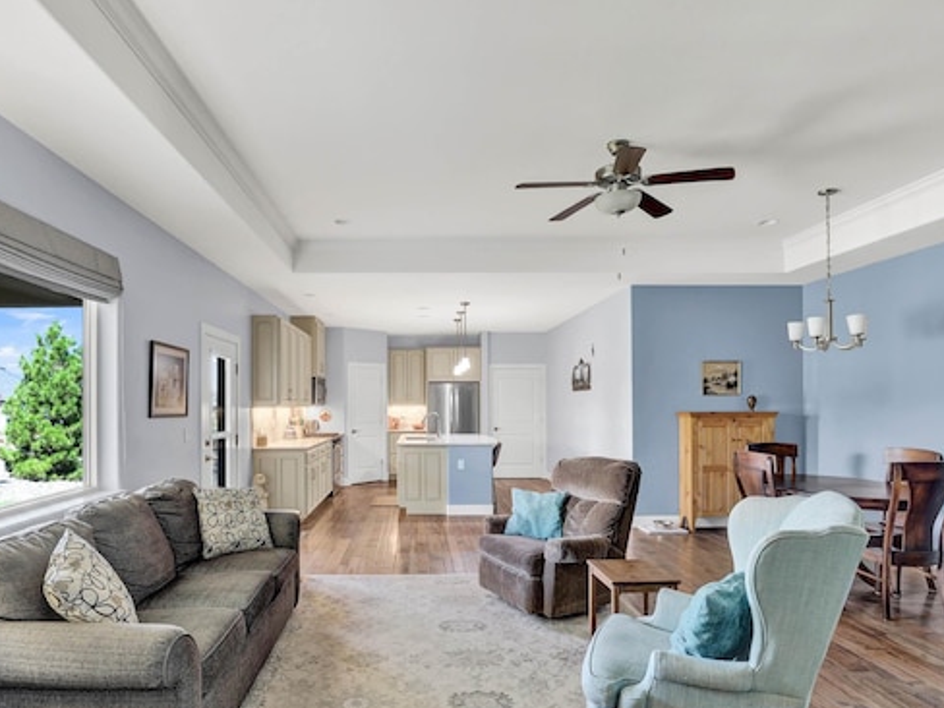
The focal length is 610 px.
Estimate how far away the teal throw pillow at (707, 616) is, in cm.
188.9
